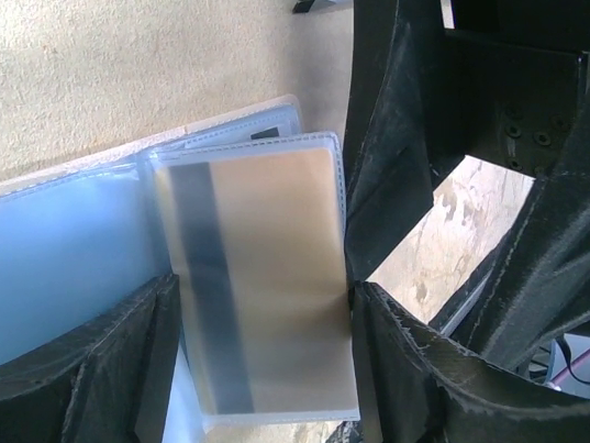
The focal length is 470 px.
(1) i need the depth for point (157,235)
Round it. Tell me briefly.
Solution: About 14cm from the camera.
(2) i need the depth for point (265,214)
Round it. Tell me briefly.
Solution: About 13cm from the camera.
(3) i need the depth for point (60,4)
Round it. Tell me briefly.
Solution: About 13cm from the camera.
(4) i need the depth for point (564,100)
Round it. Tell me briefly.
Solution: About 13cm from the camera.
(5) i need the depth for point (218,129)
Round it. Tell me briefly.
Solution: About 17cm from the camera.
(6) i need the depth for point (104,156)
Round it. Tell me briefly.
Solution: About 14cm from the camera.
(7) Give me the depth of point (516,229). Round it. Tell me briefly.
Solution: Looks like 11cm.
